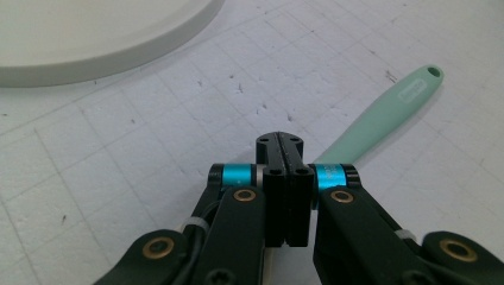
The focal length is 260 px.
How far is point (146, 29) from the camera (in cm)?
13.6
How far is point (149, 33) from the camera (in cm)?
13.4
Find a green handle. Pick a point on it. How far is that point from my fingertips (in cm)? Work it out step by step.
Where the fingertips would meet: pixel (274, 159), depth ≈ 11.4 cm
Green handle: pixel (399, 102), depth ≈ 14.1 cm
Forward = object depth - fingertip depth = 14.1 - 11.4 = 2.7 cm
Right of the fingertips ≈ 7.2 cm
Down from the fingertips ≈ -2.9 cm
Straight-line distance = sqrt(forward^2 + right^2 + down^2) = sqrt(2.7^2 + 7.2^2 + (-2.9)^2) = 8.2 cm
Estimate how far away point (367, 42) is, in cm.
16.8
